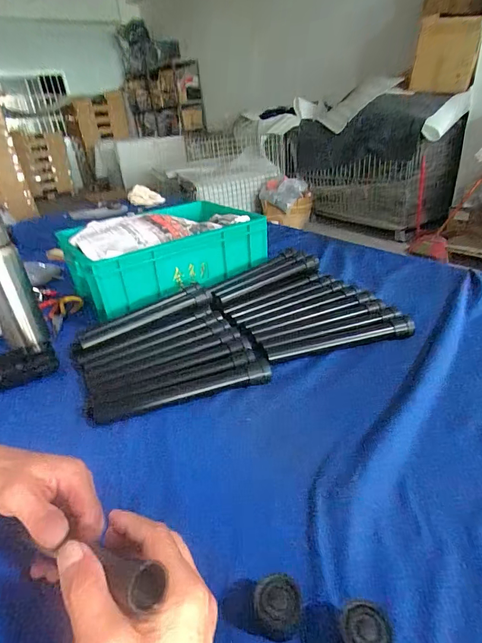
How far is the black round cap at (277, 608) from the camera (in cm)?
27.9
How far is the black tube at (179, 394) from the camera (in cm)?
52.1
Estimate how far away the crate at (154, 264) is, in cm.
84.6
